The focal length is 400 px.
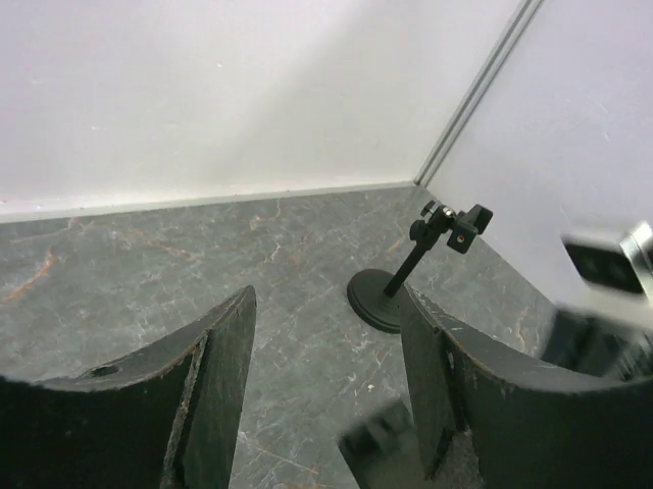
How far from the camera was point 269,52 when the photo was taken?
53.4 centimetres

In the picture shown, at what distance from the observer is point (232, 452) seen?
113mm

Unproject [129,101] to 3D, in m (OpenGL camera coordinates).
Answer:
(-0.241, 0.171, -0.469)

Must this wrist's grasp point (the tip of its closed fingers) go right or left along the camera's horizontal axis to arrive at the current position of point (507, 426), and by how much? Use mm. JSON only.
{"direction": "right", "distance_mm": 28}

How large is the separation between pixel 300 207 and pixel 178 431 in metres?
0.63

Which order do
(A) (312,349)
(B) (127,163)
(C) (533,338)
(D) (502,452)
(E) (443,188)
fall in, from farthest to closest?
(E) (443,188)
(C) (533,338)
(B) (127,163)
(A) (312,349)
(D) (502,452)

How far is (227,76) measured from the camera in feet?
1.71

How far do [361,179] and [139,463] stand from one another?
82.4 cm

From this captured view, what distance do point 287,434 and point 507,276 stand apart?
574 mm

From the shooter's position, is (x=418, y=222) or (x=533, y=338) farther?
(x=533, y=338)

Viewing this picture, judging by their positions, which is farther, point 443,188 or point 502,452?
point 443,188

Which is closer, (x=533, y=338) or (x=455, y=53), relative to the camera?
(x=533, y=338)

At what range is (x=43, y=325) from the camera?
1.236ft

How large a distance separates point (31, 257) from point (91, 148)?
0.477ft

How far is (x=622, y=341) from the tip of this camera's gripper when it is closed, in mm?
178

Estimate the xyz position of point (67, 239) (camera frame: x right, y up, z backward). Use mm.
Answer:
(-307, 7, -460)

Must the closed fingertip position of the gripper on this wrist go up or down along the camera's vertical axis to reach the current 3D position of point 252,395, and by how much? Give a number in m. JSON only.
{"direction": "down", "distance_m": 0.134}

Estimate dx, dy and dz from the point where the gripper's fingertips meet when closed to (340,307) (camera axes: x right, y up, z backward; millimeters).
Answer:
(12, -65, -398)

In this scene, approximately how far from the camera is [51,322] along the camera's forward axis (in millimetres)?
382

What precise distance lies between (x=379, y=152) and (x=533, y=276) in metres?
0.41

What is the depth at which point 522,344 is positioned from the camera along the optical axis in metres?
0.65

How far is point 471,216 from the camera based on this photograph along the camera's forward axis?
46.4 cm

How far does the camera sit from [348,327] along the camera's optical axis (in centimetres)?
52.6

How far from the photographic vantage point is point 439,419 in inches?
3.79

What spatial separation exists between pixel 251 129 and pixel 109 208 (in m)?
0.23

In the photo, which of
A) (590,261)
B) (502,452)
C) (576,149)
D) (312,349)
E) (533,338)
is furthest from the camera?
(576,149)

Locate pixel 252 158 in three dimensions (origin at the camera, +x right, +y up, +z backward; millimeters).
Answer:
(-128, 141, -642)
